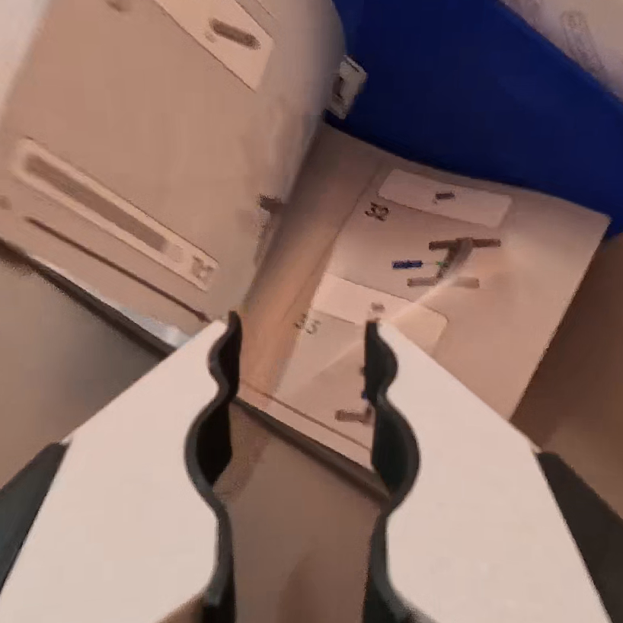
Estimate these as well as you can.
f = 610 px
Question: camera to the spot at pixel 501,578 longer than camera to the spot at pixel 590,292? True or false?
Answer: false

Question: Pick the nearer of the spot at pixel 221,84 and the spot at pixel 412,540.
Answer: The spot at pixel 412,540 sits closer.

Question: Distance of the spot at pixel 375,613 from camera < 200 mm? True or false?
Answer: true

